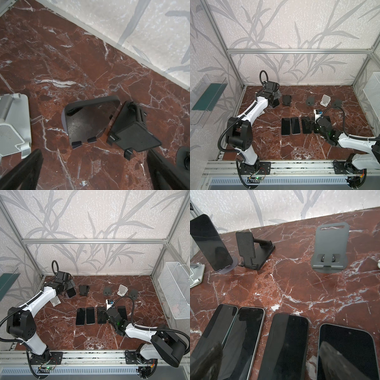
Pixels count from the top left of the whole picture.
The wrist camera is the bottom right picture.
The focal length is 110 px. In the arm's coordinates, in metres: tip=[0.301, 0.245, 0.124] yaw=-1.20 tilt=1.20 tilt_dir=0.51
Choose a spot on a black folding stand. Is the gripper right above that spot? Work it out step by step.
Black folding stand: pixel (251, 250)
Going straight down, the gripper lands at: (291, 363)
Offset right in the image ≈ -0.067 m
Offset up in the image ≈ 0.247 m
Image right, in the arm's axes = (cos(yaw), sin(yaw)) = (cos(-1.20), sin(-1.20)) = (0.362, -0.932)
Image up, in the arm's axes = (-sin(yaw), cos(yaw)) = (0.932, 0.362)
Move = offset right × image right + offset up × image up = -0.067 × (0.362, -0.932) + 0.247 × (0.932, 0.362) = (0.206, 0.152) m
Goal = tip + move = (0.301, 0.245) + (0.206, 0.152) = (0.507, 0.397) m
Distance to move = √(0.206² + 0.152²) = 0.256 m
Lined up (within 0.02 m)? 0.256 ≥ 0.02, so no
